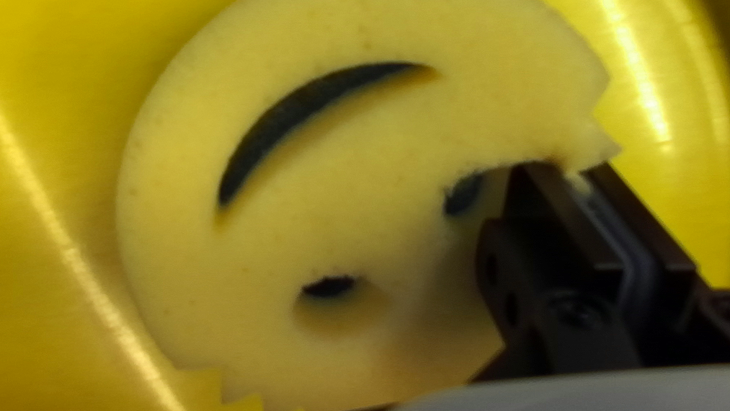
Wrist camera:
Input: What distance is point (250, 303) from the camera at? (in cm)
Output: About 15.9 centimeters
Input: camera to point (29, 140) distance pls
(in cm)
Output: About 17.2 centimeters
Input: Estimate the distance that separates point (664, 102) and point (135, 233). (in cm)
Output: About 13.6 centimeters
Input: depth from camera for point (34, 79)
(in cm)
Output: About 16.9 centimeters
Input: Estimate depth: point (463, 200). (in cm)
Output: About 15.9 centimeters
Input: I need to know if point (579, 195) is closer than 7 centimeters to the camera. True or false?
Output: False
